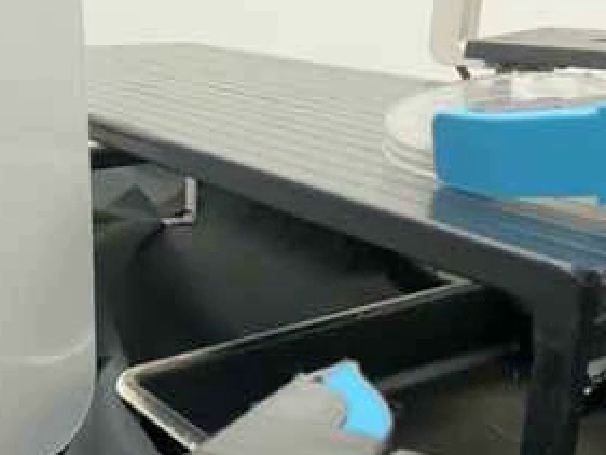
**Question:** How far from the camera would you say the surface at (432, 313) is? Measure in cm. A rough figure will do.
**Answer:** Around 55 centimetres

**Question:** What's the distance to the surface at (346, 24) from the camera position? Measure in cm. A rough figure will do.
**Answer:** Around 109 centimetres

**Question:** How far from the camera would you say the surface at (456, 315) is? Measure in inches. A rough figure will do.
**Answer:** Around 22 inches

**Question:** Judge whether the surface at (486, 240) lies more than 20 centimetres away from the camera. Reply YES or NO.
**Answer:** YES

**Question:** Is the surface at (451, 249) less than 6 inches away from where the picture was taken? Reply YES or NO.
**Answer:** NO

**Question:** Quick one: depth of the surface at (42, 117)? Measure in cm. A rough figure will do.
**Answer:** Around 37 centimetres

